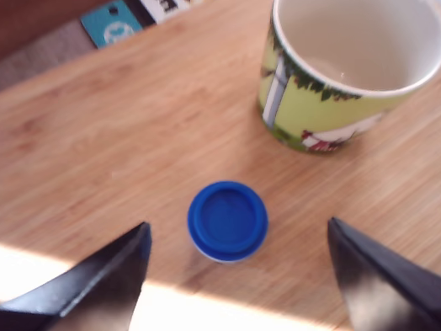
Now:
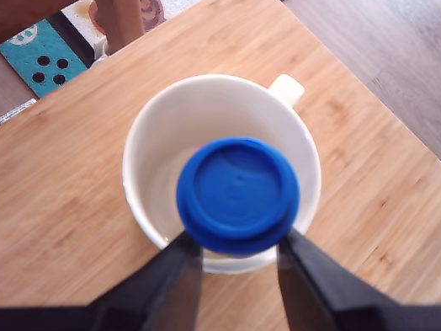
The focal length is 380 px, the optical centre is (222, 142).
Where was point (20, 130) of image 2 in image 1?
[162, 33]
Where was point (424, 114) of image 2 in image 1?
out of view
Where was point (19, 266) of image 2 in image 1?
[156, 131]
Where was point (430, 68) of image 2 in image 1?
out of view
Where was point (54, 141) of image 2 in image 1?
[188, 44]
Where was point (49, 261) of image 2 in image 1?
[179, 131]
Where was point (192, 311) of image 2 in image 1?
on the gripper
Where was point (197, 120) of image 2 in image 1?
[321, 11]
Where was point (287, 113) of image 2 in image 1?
out of view
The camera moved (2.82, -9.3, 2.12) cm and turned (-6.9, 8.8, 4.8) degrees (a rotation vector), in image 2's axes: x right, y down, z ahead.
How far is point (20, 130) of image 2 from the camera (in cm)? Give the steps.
In image 1: (162, 33)
Lens distortion: small
With the camera's turn undone = (162, 33) rotated by (6.9, -8.8, -4.8) degrees = (84, -16)
Parallax in y = -16 - 130 = -146 px
Pixels from centre = -16 - 142 = -158 px
Depth = (focal length * move down - pixels from centre * move ahead) / parallax = (380 * (-9.3) - (-158) * 2.12) / (-146) = (-3534 - (-334.96)) / (-146) = -3199.04 / (-146) = 21.9 cm
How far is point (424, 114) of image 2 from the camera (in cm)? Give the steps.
In image 1: out of view, so can't triangulate
Estimated depth: about 110.2 cm
